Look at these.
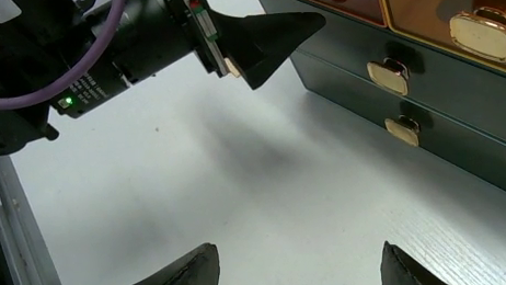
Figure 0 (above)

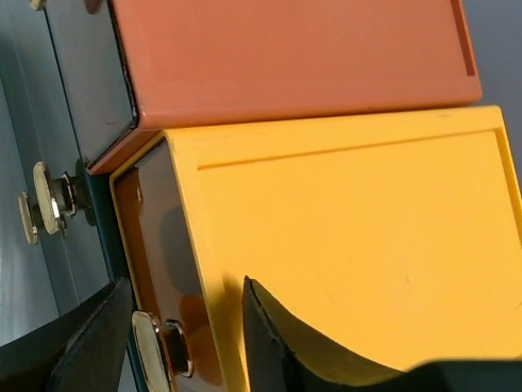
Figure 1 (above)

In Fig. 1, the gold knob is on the left.
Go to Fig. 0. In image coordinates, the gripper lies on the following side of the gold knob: left.
